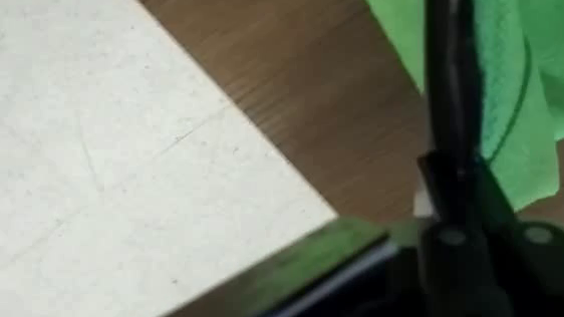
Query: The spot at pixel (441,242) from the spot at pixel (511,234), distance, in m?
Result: About 0.015 meters, straight-line.
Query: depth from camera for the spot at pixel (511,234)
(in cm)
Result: 12.8 centimeters.
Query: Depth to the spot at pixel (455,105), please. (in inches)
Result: 6.2 inches.
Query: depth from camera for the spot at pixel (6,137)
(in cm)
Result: Estimated at 131.3 centimeters.
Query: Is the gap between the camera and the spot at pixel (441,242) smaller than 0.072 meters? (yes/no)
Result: No
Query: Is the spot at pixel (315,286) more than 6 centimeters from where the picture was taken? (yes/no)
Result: Yes
